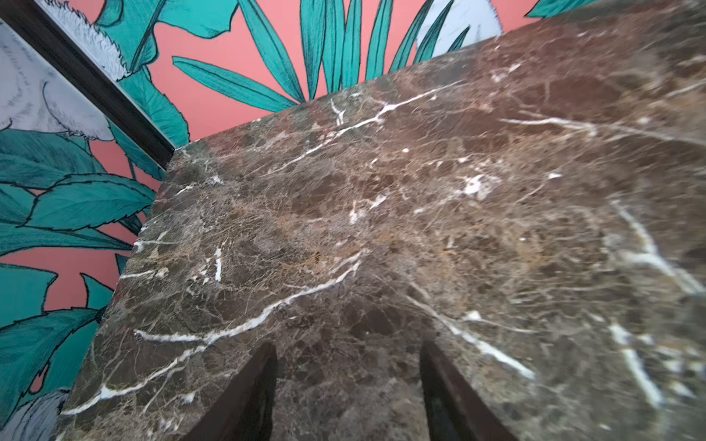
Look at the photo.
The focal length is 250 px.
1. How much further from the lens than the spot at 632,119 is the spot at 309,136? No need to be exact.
About 12 centimeters.
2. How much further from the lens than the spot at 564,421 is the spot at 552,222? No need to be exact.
About 6 centimeters.
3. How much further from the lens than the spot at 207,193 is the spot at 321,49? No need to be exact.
About 5 centimeters.
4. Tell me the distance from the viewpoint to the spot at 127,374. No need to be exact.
About 22 centimeters.
